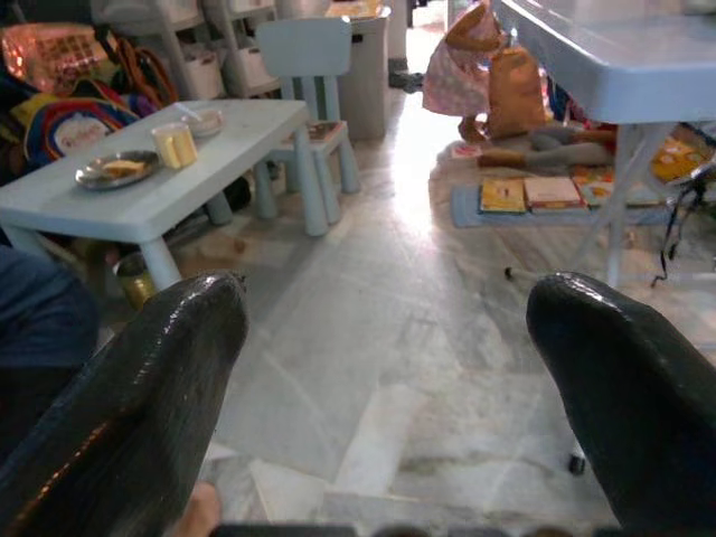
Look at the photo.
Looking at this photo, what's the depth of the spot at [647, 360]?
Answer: About 7 cm
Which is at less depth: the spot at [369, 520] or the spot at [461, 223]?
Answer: The spot at [369, 520]
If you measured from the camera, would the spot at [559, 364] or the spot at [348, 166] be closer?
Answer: The spot at [559, 364]
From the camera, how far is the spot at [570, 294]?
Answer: About 9 cm
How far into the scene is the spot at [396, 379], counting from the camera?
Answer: About 107 cm
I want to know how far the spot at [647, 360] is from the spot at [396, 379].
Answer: About 103 cm
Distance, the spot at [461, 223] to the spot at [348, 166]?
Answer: About 50 cm
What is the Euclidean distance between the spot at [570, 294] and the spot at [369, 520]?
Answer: About 87 cm
